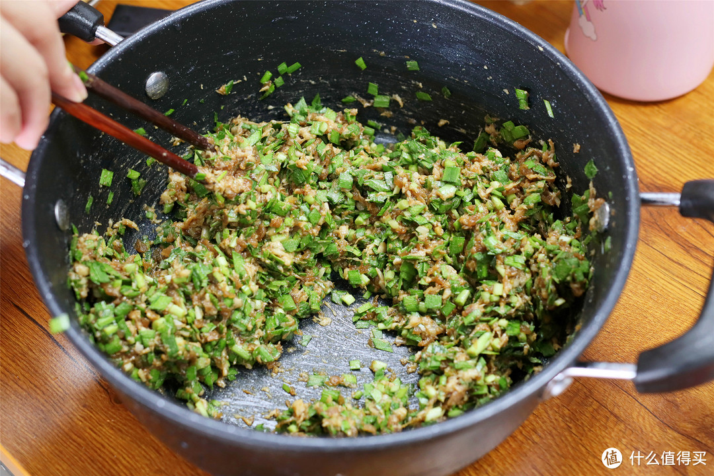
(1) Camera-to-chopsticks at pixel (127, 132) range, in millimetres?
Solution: about 382 mm
